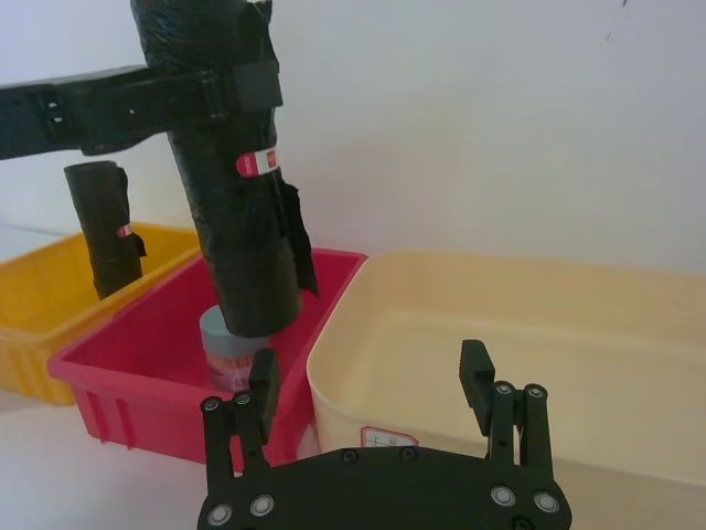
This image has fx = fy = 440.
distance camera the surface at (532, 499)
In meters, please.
0.100 m
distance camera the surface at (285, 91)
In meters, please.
0.482 m
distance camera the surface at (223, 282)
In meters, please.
0.221 m
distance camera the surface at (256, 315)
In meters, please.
0.226 m
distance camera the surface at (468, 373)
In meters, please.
0.164 m
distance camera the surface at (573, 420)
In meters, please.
0.348 m
